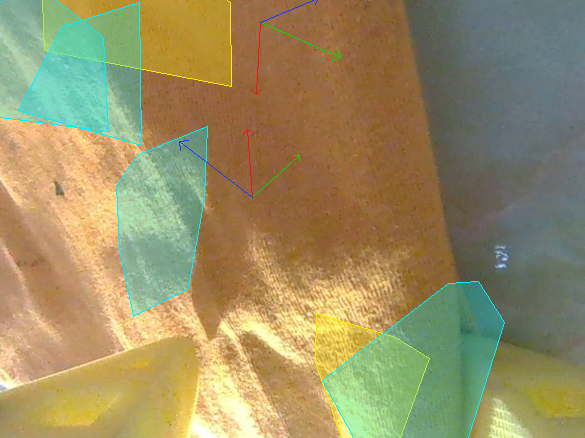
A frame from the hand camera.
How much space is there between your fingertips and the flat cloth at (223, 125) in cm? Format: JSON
{"estimate_cm": 4.9}
